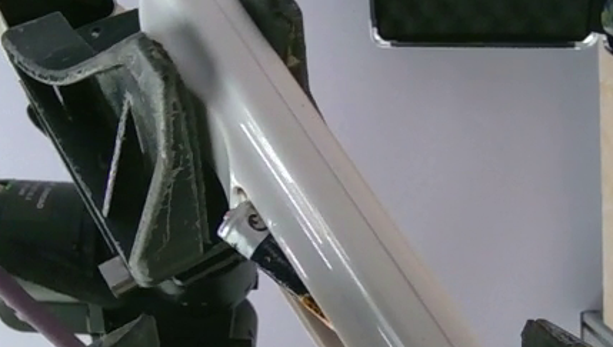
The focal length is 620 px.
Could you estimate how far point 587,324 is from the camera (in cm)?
69.2

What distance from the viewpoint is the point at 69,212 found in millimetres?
277

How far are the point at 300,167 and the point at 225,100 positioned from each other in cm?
2.3

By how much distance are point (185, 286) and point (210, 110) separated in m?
0.152

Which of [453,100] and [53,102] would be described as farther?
[453,100]

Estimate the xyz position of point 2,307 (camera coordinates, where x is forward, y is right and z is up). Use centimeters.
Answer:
(29.0, -14.0, -6.2)

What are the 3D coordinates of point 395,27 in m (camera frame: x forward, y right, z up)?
(0.606, 0.086, 0.138)

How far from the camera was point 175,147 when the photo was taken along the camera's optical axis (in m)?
0.140

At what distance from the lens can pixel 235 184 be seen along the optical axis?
0.139 metres

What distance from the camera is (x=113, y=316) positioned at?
286 mm

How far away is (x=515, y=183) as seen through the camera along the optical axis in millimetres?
692

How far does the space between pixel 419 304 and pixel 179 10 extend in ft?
0.263

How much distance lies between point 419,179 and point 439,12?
0.626 feet

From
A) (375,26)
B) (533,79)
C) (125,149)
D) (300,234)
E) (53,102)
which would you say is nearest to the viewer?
(300,234)

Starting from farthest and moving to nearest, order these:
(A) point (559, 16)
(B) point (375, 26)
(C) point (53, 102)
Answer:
(B) point (375, 26) → (A) point (559, 16) → (C) point (53, 102)

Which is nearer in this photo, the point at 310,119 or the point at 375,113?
the point at 310,119

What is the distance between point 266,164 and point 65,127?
0.332 ft

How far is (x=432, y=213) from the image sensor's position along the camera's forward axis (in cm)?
70.0

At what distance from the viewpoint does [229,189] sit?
14.4cm

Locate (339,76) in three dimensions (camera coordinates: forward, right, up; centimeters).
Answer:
(68.4, 3.7, 10.4)

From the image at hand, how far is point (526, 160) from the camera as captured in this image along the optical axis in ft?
2.254

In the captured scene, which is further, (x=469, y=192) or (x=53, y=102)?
(x=469, y=192)

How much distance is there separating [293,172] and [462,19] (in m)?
0.500
